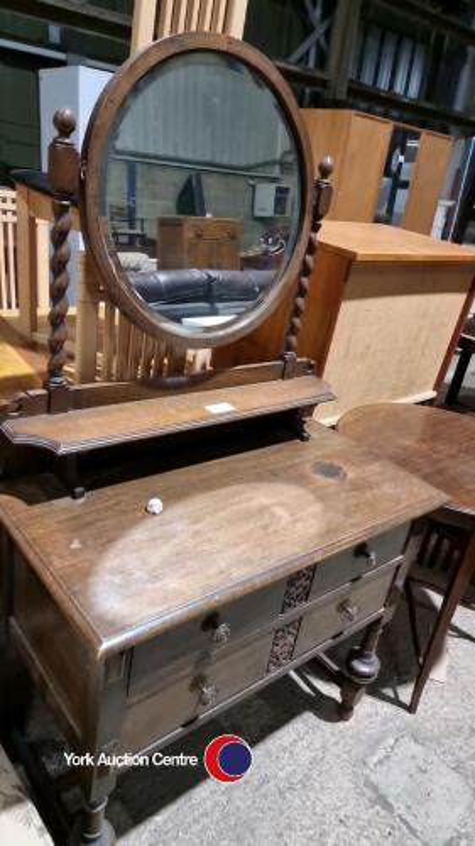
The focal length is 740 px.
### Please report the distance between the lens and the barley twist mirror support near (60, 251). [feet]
4.6

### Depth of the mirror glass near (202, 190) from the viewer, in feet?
5.4

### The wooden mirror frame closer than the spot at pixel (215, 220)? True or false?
true

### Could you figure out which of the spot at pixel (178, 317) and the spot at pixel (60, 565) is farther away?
spot at pixel (178, 317)

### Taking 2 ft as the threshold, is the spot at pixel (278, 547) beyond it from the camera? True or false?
true

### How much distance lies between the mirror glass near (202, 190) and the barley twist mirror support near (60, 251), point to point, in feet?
1.3

